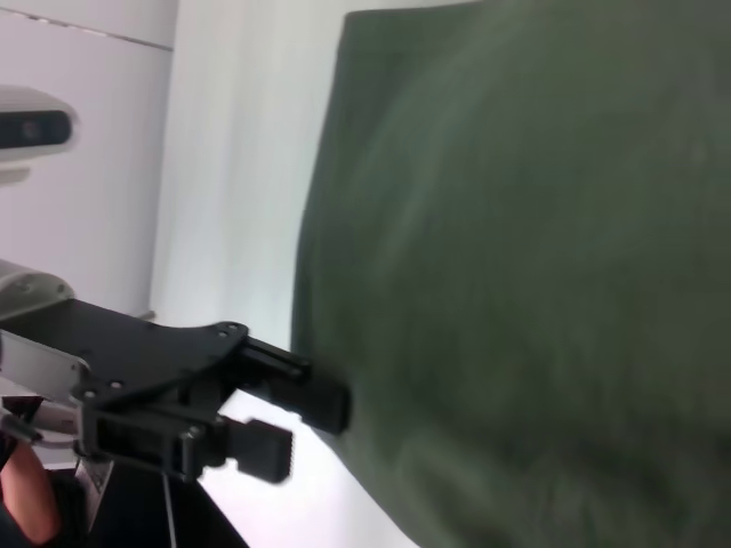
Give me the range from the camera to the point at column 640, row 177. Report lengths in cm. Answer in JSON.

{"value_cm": 21.3}

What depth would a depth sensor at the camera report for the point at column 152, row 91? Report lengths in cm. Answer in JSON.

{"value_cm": 85.3}

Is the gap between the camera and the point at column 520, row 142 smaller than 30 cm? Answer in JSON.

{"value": true}

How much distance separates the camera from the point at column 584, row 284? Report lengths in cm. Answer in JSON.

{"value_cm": 22.9}

